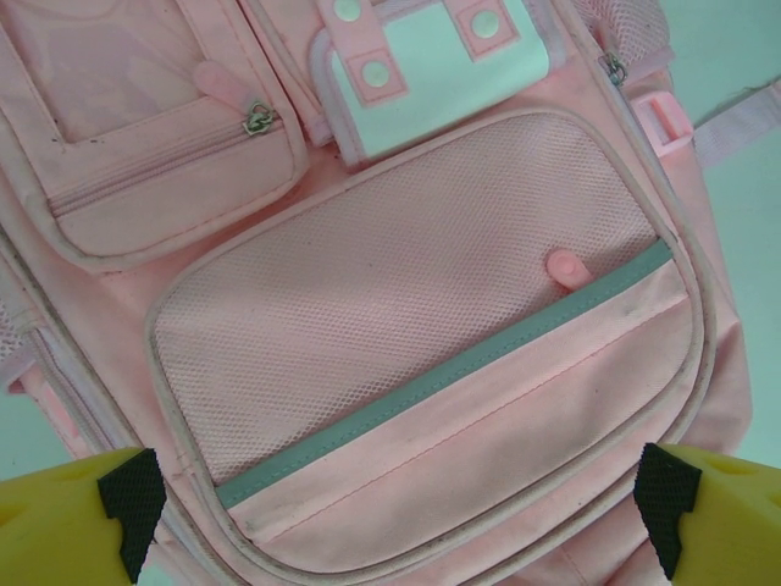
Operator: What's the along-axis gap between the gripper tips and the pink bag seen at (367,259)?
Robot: roughly 4.7 inches
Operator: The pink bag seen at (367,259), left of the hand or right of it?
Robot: left
